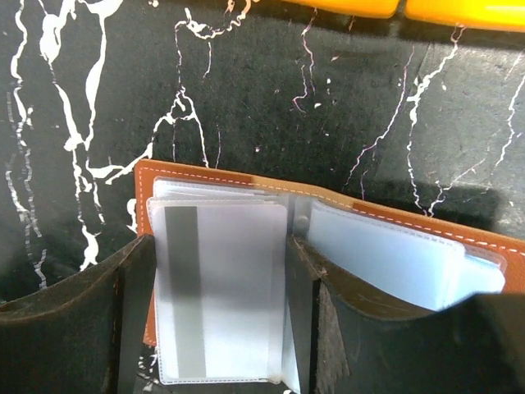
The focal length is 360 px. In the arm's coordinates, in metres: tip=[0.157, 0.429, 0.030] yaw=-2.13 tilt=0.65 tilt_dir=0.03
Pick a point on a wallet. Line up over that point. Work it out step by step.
Wallet: pixel (221, 217)
Going straight down, the gripper lands at: (219, 242)
Offset right in the picture ~ 0.002 m
Offset up in the picture ~ 0.012 m
Picture right, in the arm's axes = (cos(yaw), sin(yaw)) = (cos(-2.13), sin(-2.13)) = (-0.531, -0.848)
Picture up, in the arm's axes = (-sin(yaw), cos(yaw)) = (0.848, -0.531)
Move = offset right * picture right + offset up * picture up = 0.002 * (-0.531, -0.848) + 0.012 * (0.848, -0.531) = (0.009, -0.008) m
New position = tip + move = (0.157, 0.429) + (0.009, -0.008) = (0.166, 0.421) m
Length of the move = sqrt(0.009**2 + (-0.008)**2) = 0.012 m
Already lined up (within 0.02 m)? 0.012 < 0.02, so yes
